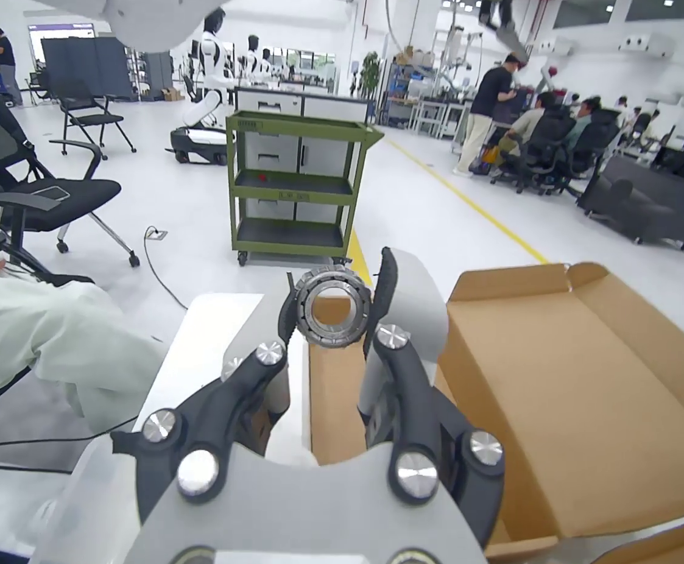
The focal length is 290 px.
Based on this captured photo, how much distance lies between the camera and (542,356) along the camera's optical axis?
379 millimetres

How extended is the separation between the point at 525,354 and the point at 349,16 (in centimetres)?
685.0

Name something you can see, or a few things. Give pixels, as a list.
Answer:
- metal roller bearing (331, 323)

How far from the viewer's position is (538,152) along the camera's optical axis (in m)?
3.42

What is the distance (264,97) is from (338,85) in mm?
4812

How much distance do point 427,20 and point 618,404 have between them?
606.9 cm

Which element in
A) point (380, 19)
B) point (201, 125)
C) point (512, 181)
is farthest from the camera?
point (380, 19)

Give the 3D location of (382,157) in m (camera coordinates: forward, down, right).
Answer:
(3.870, -1.651, 0.516)

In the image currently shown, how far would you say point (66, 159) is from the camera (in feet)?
8.19

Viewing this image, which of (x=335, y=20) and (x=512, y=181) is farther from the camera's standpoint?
(x=335, y=20)

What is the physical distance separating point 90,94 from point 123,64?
2498 mm

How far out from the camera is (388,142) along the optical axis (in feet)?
14.96

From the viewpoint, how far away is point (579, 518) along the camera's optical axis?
24.5 cm

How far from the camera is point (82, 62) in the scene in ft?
13.02

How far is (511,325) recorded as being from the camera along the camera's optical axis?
42.3 cm

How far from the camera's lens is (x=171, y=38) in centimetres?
31.3

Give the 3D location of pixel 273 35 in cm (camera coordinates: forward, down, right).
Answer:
(516.2, -467.3, -130.0)

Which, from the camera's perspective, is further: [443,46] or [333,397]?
[443,46]
